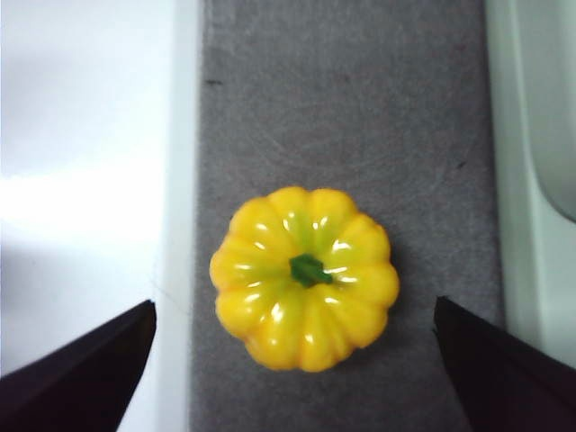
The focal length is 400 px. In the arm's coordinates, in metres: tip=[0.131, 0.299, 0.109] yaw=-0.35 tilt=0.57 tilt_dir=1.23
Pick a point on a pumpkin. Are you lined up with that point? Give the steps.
Pumpkin: at (304, 281)
Spot straight below the gripper: (297, 309)
Error right in the picture ~ 0.003 m
Error up in the picture ~ 0.011 m
Picture right, in the arm's axes = (cos(yaw), sin(yaw)) = (cos(-0.35), sin(-0.35)) = (0.939, -0.343)
Picture up, in the arm's axes = (-sin(yaw), cos(yaw)) = (0.343, 0.939)
Move = error right * picture right + error up * picture up = 0.003 * (0.939, -0.343) + 0.011 * (0.343, 0.939) = (0.007, 0.009) m
Goal = tip + move = (0.131, 0.299) + (0.007, 0.009) = (0.138, 0.308) m
Distance to move = sqrt(0.007**2 + 0.009**2) = 0.011 m
Lined up (within 0.02 m)? 0.011 < 0.02, so yes
